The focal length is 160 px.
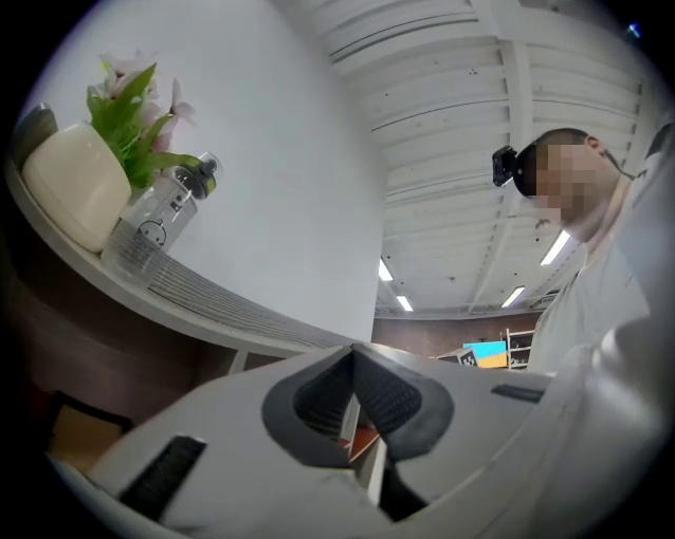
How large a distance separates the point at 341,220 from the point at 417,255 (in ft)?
7.193

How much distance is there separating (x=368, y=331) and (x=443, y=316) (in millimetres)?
4083

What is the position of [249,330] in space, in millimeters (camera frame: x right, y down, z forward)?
(-147, 102, 239)

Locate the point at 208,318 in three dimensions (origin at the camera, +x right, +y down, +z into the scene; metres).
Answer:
(-0.184, 0.071, 0.190)

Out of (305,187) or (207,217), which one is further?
(305,187)

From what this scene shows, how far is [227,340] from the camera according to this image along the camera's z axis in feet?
0.408

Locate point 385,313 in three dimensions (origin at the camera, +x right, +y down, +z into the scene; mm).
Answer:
(1379, 1273, 4389)

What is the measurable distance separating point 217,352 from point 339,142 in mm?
826

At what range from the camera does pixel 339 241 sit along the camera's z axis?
21.13 inches

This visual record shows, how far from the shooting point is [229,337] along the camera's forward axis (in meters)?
0.126

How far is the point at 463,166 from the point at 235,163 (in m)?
1.808

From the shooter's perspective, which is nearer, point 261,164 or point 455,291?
point 261,164

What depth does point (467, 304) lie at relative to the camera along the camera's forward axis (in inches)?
126.21

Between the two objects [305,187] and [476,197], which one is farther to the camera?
[476,197]

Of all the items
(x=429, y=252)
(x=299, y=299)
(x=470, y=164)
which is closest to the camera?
(x=299, y=299)

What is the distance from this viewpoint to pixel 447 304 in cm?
353.9

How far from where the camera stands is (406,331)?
4155 mm

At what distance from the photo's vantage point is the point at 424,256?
91.84 inches

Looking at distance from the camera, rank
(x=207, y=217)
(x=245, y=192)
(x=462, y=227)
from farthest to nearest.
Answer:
(x=462, y=227) → (x=245, y=192) → (x=207, y=217)

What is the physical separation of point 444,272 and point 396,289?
1.215 meters

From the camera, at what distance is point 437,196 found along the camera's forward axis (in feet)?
4.800

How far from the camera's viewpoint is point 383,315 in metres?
4.443

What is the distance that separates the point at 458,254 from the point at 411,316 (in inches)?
99.14
